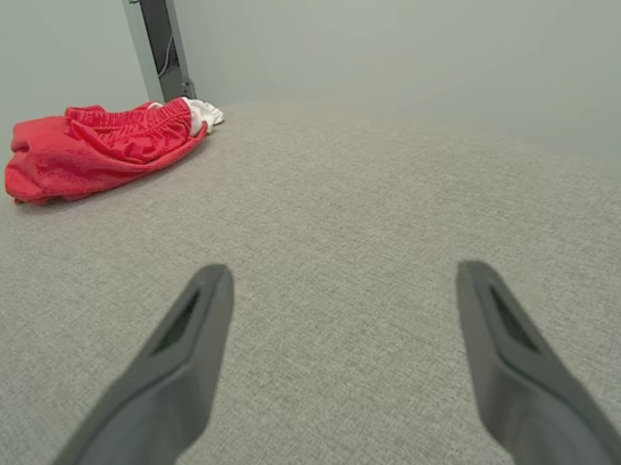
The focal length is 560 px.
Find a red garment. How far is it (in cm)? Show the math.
Position in the image: (89, 149)
Edges: (5, 174), (190, 117)
Size in the image = √((190 - 5)² + (174 - 117)²) = 194 px
Actual size ≈ 15.8 cm
Distance = focal length · actual size / size in the image = 560 · 15.8 / 194 = 45.6 cm
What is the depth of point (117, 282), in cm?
35.3
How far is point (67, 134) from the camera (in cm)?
45.6
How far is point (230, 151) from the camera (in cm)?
50.8
